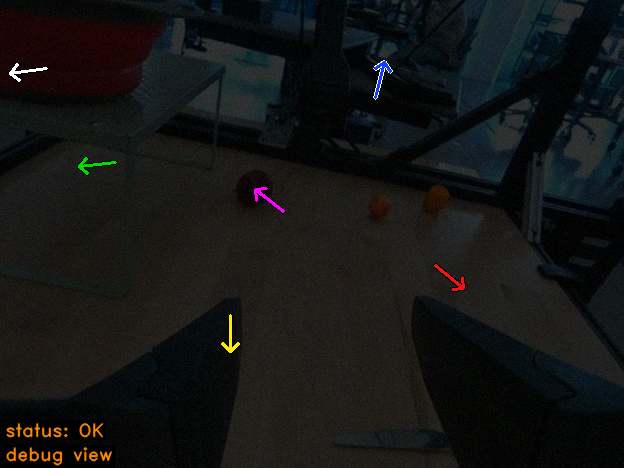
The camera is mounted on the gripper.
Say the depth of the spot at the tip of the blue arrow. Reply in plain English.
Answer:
The image puts the spot at the tip of the blue arrow at a depth of 112.9cm.
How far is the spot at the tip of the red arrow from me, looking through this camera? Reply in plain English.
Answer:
Judging by eye, the spot at the tip of the red arrow is 49.6cm from the camera.
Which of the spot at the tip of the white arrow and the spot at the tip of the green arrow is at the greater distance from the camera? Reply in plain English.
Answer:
Of the two, the spot at the tip of the white arrow and the spot at the tip of the green arrow, the farther is the spot at the tip of the green arrow.
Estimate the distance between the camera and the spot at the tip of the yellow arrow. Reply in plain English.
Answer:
In camera coordinates, the spot at the tip of the yellow arrow has a depth of 8.8cm.
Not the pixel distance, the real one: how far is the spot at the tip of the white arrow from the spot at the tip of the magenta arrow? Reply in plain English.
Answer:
Straight-line distance, the spot at the tip of the white arrow to the spot at the tip of the magenta arrow: 29.5cm.
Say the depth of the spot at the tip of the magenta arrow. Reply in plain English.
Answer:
The distance between the lens and the spot at the tip of the magenta arrow is 53.5cm.
